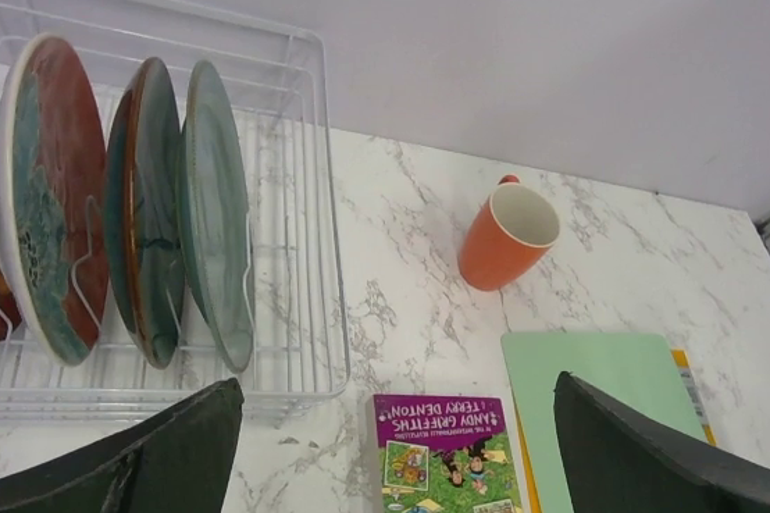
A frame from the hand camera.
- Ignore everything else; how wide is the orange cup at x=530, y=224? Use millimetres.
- 74mm
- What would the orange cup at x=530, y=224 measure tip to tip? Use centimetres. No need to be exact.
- 12cm
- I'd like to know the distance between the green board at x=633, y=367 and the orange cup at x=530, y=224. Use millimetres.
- 202mm
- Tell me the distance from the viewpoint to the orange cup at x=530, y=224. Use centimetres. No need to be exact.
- 58cm
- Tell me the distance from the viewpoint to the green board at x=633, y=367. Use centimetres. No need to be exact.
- 61cm
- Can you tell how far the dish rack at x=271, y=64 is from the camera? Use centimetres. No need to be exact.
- 58cm
